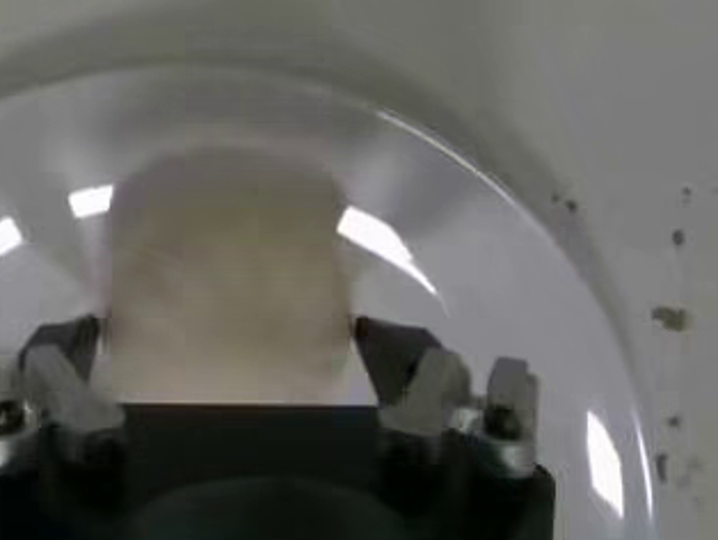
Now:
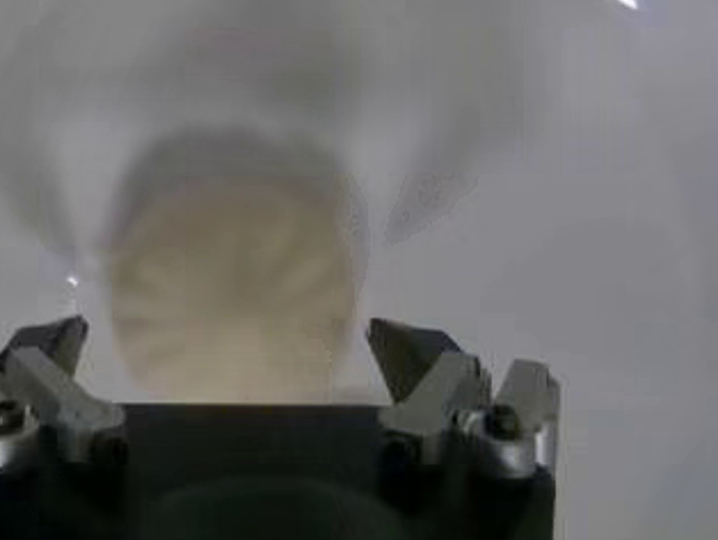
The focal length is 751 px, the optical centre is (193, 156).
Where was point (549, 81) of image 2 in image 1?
[356, 280]
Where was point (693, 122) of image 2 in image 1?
[504, 320]
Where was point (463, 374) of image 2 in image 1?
on the gripper
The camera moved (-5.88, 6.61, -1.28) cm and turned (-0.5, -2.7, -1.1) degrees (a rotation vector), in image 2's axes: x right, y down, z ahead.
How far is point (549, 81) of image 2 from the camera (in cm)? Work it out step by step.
In image 1: (356, 280)
Lens distortion: small
Corrected for the turn = (356, 280) rotated by (0.5, 2.7, 1.1) degrees = (391, 278)
Shift in y = 278 - 81 = 197 px
Pixels from centre = 278 - 156 = 122 px
Depth = (focal length * move down - pixels from centre * move ahead) / shift = (751 * 6.61 - 122 * (-1.28)) / 197 = (4964.11 - (-156.16)) / 197 = 5120.27 / 197 = 26.0 cm
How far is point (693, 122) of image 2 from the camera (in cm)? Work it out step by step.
In image 1: (504, 320)
Lens distortion: small
Corrected for the turn = (504, 320) rotated by (0.5, 2.7, 1.1) degrees = (542, 323)
Shift in y = 323 - 122 = 201 px
Pixels from centre = 323 - 156 = 167 px
Depth = (focal length * move down - pixels from centre * move ahead) / shift = (751 * 6.61 - 167 * (-1.28)) / 201 = (4964.11 - (-213.76)) / 201 = 5177.87 / 201 = 25.8 cm
